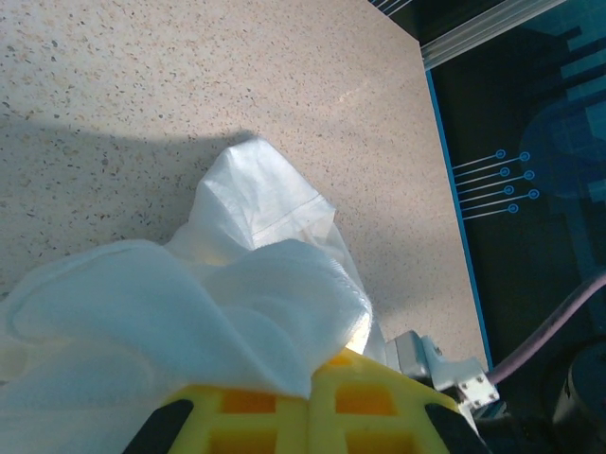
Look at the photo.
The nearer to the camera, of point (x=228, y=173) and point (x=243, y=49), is point (x=228, y=173).
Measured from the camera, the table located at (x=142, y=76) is 28.7 cm away.
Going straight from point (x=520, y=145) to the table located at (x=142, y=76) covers 67.6 cm.
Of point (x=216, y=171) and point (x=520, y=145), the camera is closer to point (x=216, y=171).
